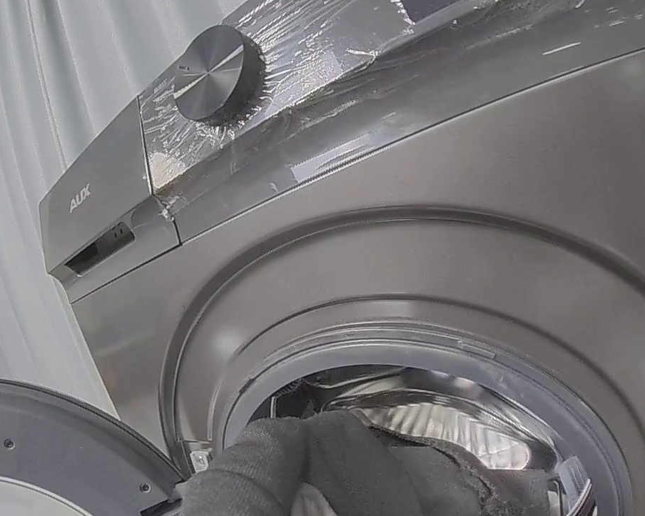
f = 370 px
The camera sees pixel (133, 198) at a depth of 25.0 cm.
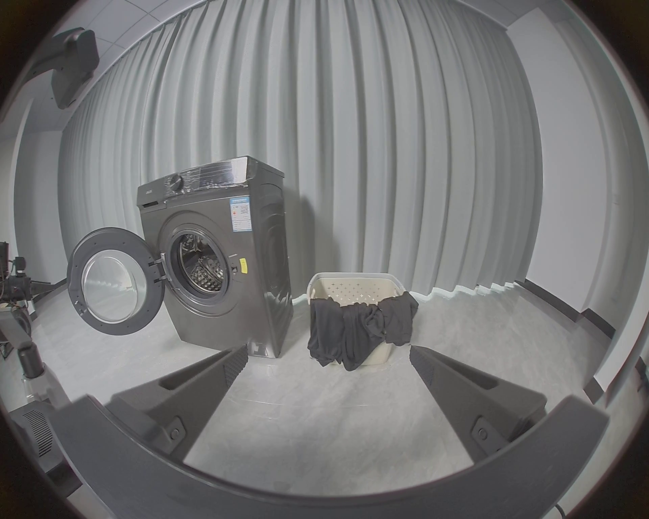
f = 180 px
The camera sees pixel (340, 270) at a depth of 119.6 cm.
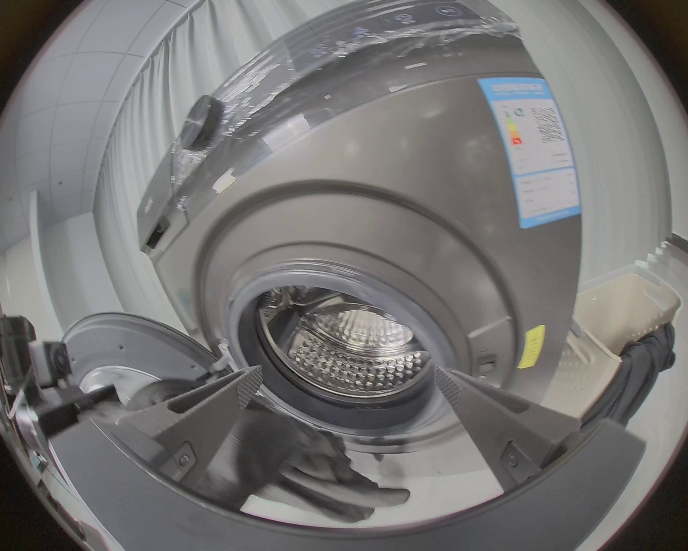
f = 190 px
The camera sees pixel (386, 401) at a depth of 30.0 cm.
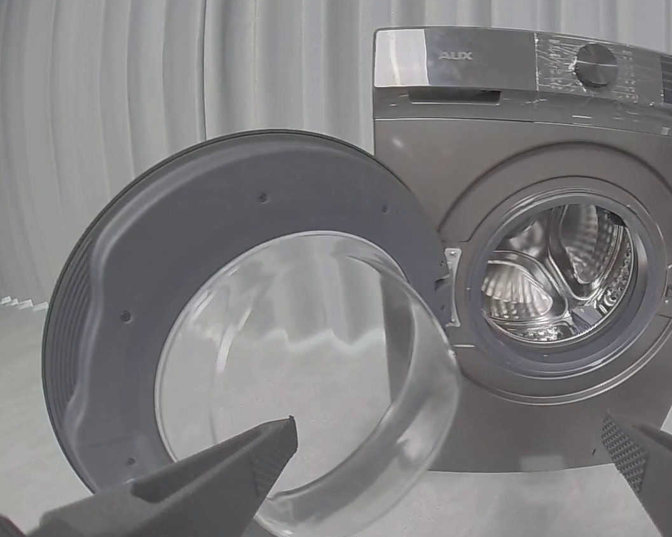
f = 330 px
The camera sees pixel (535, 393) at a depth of 49.6 cm.
